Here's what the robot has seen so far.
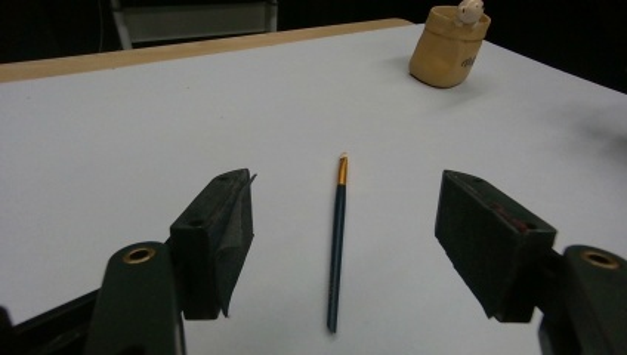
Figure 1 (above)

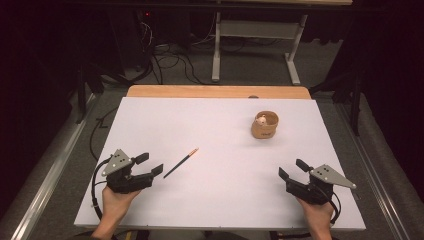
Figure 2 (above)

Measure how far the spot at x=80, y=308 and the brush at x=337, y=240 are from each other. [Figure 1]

159 millimeters

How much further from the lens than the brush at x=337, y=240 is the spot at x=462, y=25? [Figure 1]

150 millimeters

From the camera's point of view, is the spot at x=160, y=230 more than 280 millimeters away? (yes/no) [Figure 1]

no

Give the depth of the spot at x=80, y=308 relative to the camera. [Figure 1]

62 millimeters

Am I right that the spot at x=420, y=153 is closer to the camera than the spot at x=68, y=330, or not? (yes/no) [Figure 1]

no

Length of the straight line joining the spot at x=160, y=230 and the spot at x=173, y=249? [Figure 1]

149 millimeters

